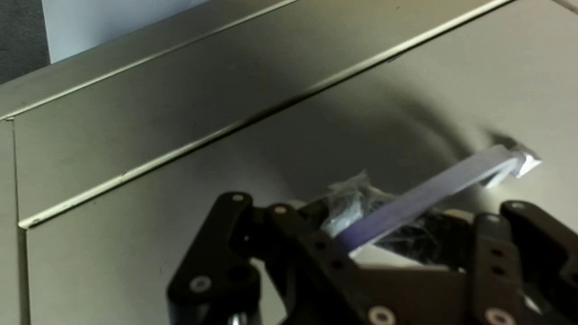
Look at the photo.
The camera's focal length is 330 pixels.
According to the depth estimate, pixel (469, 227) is 11.3 cm from the camera.
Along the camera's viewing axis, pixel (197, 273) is 8.9 cm out.
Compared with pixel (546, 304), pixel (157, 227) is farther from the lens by 6.3 cm.
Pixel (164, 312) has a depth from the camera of 7.7 cm.
